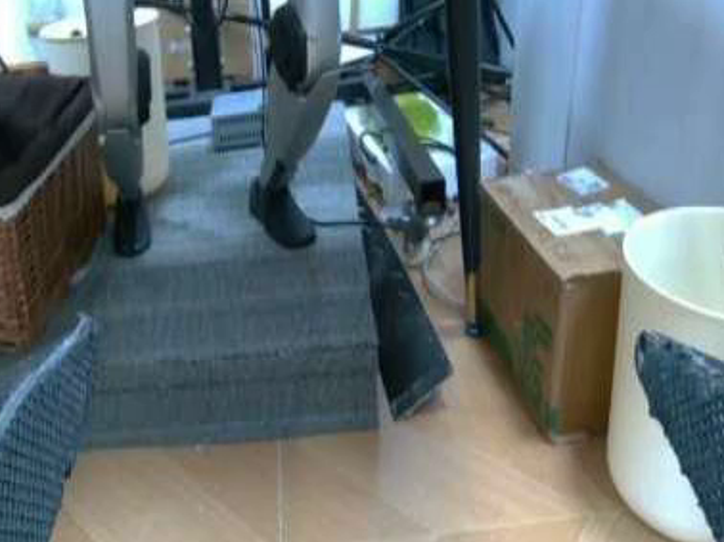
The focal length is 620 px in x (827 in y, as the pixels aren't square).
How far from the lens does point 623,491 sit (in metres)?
0.808

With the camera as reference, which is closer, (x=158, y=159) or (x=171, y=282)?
(x=171, y=282)

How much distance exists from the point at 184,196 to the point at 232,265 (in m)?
0.311

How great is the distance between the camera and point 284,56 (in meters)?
0.970

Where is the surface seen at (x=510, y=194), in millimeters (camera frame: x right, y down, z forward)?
(238, -92, 1052)

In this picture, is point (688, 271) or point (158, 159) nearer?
point (688, 271)

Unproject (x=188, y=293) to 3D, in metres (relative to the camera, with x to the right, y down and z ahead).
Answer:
(-0.296, 0.029, 1.036)

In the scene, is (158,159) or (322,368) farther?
(158,159)

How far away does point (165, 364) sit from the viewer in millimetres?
896

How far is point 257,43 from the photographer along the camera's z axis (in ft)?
6.557

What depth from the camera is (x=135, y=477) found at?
87.9 cm

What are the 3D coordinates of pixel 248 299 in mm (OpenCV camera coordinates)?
(-189, 35, 1015)

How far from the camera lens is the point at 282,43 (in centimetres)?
96.7

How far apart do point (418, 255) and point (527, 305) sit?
0.397 meters

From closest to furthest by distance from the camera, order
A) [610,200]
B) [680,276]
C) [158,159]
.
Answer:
[680,276] < [610,200] < [158,159]

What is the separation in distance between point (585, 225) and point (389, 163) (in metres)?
0.649

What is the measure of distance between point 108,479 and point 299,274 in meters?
0.401

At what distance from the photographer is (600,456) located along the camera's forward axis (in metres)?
0.890

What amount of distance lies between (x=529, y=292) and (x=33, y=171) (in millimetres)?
758

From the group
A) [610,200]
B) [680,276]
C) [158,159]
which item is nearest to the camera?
[680,276]

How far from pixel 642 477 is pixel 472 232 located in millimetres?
391

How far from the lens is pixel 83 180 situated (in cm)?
114.6

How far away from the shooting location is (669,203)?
0.975 meters
